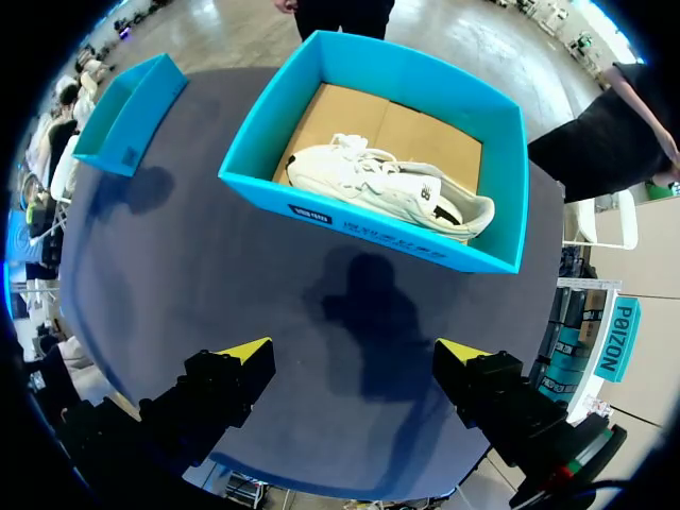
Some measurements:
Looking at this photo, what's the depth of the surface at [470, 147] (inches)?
14
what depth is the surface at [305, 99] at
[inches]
13
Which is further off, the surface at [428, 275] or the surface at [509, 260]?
surface at [428, 275]
